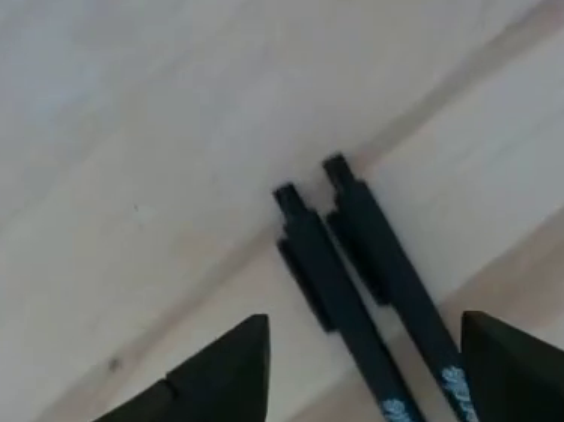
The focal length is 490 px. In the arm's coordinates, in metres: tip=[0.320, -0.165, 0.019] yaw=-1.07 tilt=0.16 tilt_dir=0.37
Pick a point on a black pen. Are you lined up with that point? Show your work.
Black pen: pixel (358, 223)
Going straight down, the gripper lands at: (352, 297)
Error right in the image: about 0.002 m
Error up in the image: about 0.021 m
Image right, in the arm's axes = (cos(yaw), sin(yaw)) = (cos(-1.07), sin(-1.07)) = (0.480, -0.877)
Image up, in the arm's axes = (-sin(yaw), cos(yaw)) = (0.877, 0.480)
Move = error right * image right + error up * image up = 0.002 * (0.480, -0.877) + 0.021 * (0.877, 0.480) = (0.019, 0.008) m
Target = tip + move = (0.320, -0.165) + (0.019, 0.008) = (0.339, -0.157) m
Length of the move = sqrt(0.019^2 + 0.008^2) = 0.021 m
Lined up (within 0.02 m)? 0.021 >= 0.02, so no
